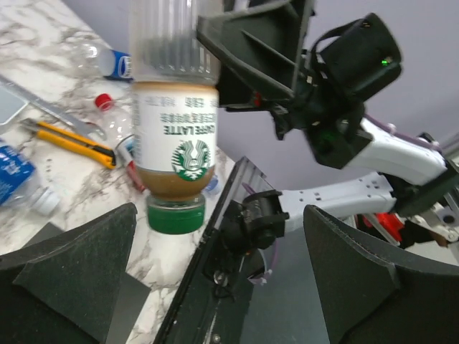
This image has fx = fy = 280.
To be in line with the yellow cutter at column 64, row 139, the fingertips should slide 254 mm left.
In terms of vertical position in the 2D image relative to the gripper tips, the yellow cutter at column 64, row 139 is further up.
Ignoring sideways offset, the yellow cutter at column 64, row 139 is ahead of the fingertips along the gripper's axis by 241 mm.
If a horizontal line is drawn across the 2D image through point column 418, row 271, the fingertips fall above it.
